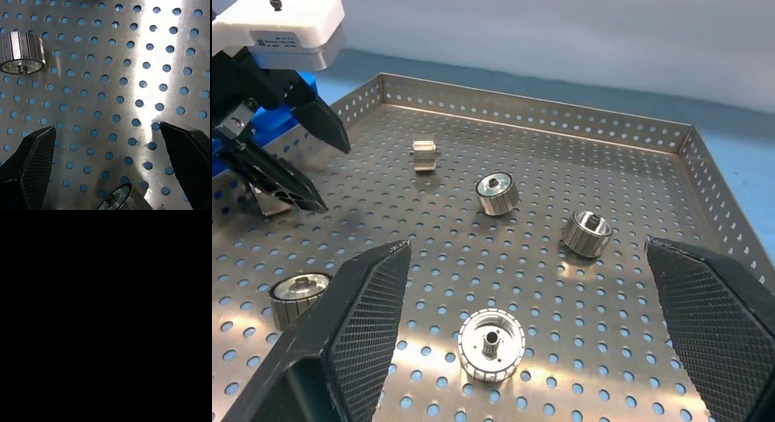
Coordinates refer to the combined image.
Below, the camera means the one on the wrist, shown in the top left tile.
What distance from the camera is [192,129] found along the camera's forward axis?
85 millimetres

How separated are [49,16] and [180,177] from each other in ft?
0.60

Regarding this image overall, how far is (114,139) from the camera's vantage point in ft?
0.51

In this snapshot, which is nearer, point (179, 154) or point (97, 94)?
point (179, 154)

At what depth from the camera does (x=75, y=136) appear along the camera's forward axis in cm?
15.9

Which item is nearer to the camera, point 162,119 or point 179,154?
point 179,154

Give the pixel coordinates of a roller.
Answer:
[117,200]

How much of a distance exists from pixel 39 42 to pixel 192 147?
149 millimetres

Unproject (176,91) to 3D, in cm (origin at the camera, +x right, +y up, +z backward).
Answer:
(6.2, 1.2, -15.2)

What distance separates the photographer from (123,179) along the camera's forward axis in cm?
15.0

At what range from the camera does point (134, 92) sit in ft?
0.51

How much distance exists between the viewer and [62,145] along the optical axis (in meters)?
0.16

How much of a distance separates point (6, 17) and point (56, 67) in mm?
88

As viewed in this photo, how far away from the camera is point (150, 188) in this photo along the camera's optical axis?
0.15 metres

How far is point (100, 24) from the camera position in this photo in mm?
167

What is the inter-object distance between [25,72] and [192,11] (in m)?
0.16

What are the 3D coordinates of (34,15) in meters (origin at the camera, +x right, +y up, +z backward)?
(-0.075, 0.096, -0.177)
